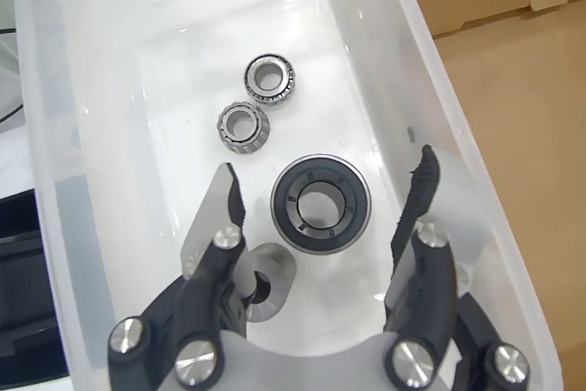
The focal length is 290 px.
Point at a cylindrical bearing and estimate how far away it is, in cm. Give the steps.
Position in the image: (243, 124)
Endpoints: (224, 108), (261, 145)
Size in the image = sqrt((261 - 224)**2 + (145 - 108)**2) = 52 px
Actual size ~ 3.8 cm
Depth = focal length * actual size / size in the image = 290 * 3.8 / 52 = 21.2 cm
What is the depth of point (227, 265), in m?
0.082
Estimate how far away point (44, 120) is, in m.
0.132
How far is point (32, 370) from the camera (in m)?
0.432
